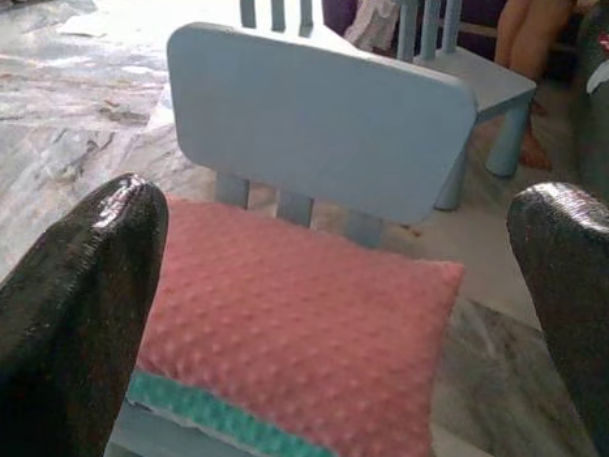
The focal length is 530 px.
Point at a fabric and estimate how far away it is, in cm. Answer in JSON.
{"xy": [312, 329], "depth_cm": 51.0}
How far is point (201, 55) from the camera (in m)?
0.63
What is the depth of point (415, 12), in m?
1.33
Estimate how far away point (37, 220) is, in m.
1.26
